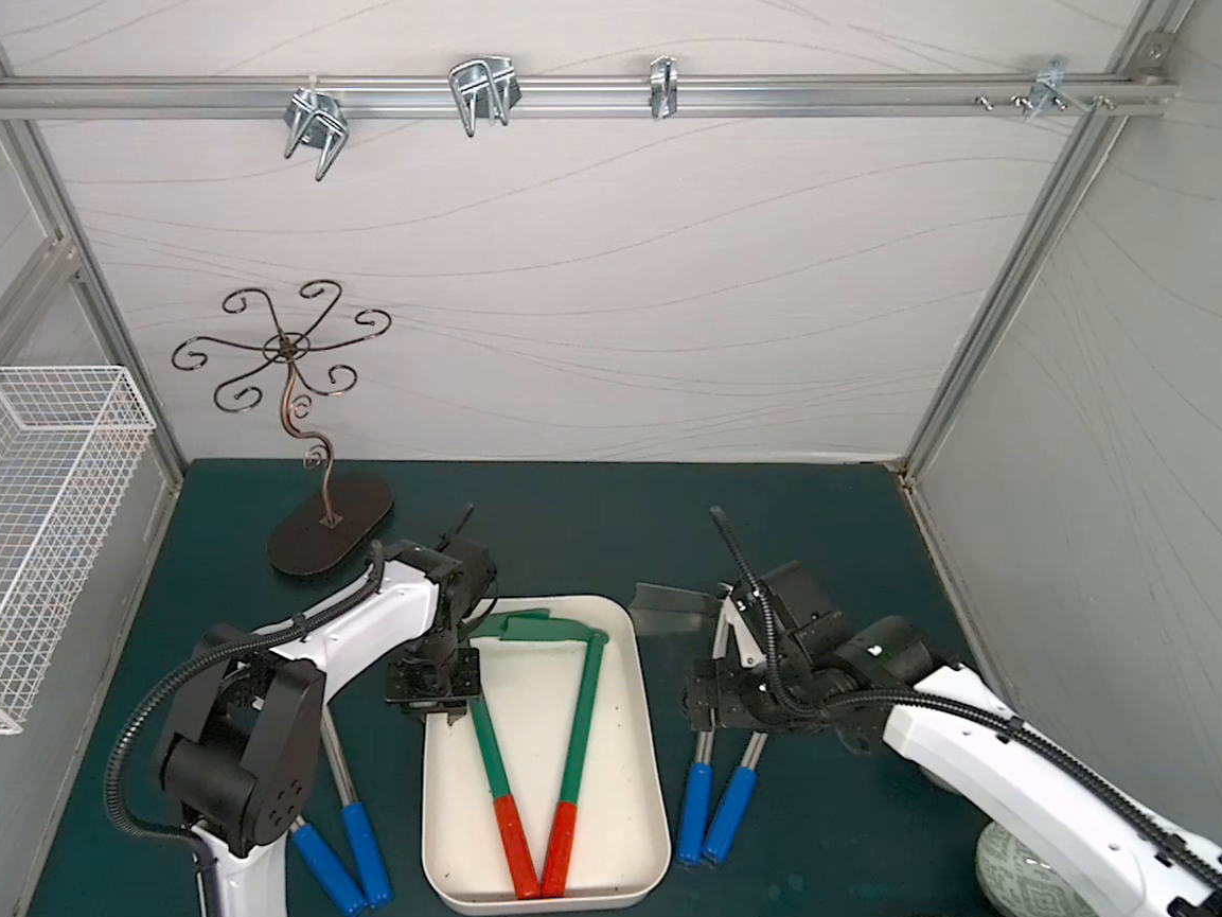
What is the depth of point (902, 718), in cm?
52.5
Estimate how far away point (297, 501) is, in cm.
116.6
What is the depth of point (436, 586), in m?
0.678
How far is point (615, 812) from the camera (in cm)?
88.6
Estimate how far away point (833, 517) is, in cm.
119.9
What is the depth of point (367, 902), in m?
0.811
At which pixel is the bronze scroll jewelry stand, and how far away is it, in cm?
(287, 358), 92.8 cm
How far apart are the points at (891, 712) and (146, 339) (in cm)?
102.9
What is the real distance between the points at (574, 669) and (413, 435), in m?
0.477
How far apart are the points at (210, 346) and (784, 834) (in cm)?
88.1
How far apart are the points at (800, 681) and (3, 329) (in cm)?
86.1
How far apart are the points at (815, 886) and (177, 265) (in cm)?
106.1
